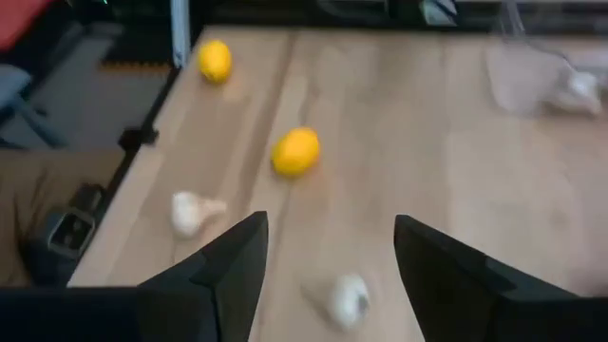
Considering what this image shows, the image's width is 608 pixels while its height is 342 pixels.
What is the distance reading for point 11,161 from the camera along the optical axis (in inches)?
28.20

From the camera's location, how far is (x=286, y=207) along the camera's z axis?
0.373 metres

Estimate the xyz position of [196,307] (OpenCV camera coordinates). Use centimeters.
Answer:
(-1.8, 2.2, 5.0)

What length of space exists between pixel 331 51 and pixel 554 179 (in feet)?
1.184

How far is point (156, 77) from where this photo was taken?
177.8 cm

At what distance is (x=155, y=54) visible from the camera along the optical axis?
189.6 cm

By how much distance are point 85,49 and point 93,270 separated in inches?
87.69

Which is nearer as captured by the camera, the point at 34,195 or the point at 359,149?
the point at 359,149

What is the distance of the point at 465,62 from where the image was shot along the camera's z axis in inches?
18.62

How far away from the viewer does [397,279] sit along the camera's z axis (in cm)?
31.9

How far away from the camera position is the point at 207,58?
475 mm

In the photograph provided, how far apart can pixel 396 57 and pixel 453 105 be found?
0.126 m

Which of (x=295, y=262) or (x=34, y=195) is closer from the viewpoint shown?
(x=295, y=262)

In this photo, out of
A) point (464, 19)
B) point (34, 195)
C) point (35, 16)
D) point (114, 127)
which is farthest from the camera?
point (35, 16)

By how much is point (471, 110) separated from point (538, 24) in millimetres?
212

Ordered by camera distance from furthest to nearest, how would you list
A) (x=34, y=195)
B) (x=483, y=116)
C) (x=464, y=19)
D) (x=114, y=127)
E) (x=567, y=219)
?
(x=114, y=127)
(x=34, y=195)
(x=464, y=19)
(x=483, y=116)
(x=567, y=219)

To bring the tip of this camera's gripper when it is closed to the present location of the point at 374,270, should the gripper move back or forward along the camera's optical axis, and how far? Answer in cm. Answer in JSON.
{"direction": "forward", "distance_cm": 21.7}

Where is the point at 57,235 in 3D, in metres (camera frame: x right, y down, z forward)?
(-0.275, 0.069, 0.337)

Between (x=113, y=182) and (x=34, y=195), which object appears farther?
(x=34, y=195)

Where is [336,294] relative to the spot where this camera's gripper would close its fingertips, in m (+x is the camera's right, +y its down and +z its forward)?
(0.018, 0.101, 0.191)

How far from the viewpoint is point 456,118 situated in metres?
0.419

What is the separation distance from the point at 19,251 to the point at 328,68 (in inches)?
29.84

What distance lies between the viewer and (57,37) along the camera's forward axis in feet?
6.739

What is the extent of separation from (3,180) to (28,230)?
0.136 meters

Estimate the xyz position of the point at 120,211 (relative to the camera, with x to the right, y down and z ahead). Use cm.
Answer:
(-24.0, 5.1, 39.5)

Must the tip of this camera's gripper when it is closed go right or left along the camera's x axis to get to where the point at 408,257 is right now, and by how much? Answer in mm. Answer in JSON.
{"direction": "right", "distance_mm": 20}

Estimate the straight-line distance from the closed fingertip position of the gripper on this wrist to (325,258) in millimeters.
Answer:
241
